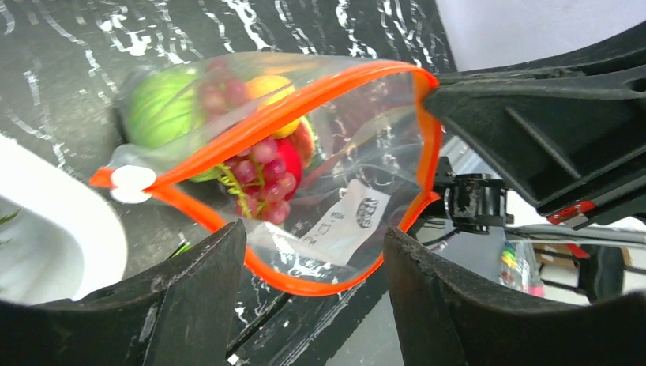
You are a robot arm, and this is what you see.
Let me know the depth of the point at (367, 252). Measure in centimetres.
Depth: 20.6 cm.
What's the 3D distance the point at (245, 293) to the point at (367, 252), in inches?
Around 9.4 in, point to point.
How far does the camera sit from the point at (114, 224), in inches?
About 7.5 in.
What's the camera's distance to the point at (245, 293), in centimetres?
The camera is 39.3 cm from the point at (245, 293).
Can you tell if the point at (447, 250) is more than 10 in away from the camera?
Yep
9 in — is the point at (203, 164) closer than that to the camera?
Yep
